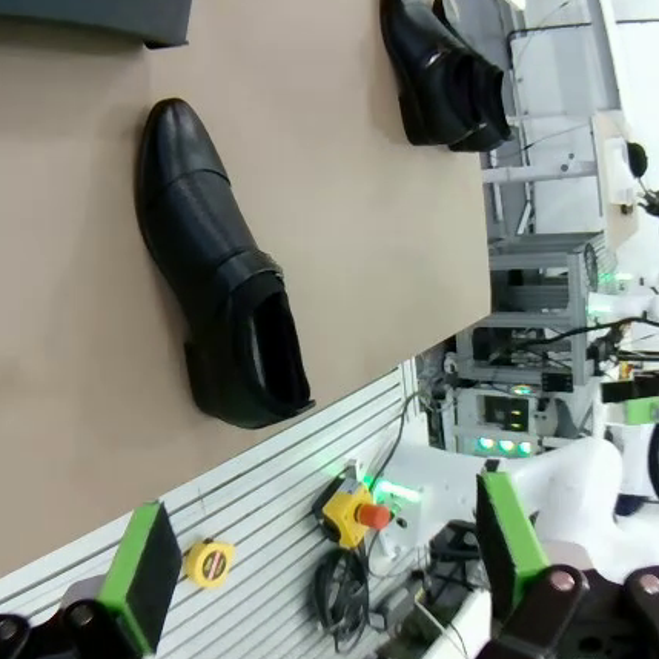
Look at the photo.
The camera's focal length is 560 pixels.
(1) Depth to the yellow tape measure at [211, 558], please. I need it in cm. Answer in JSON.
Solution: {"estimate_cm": 64.7}
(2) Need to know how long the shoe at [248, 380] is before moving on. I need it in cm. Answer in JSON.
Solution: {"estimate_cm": 26.3}
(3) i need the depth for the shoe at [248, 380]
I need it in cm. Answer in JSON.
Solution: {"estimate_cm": 41.1}
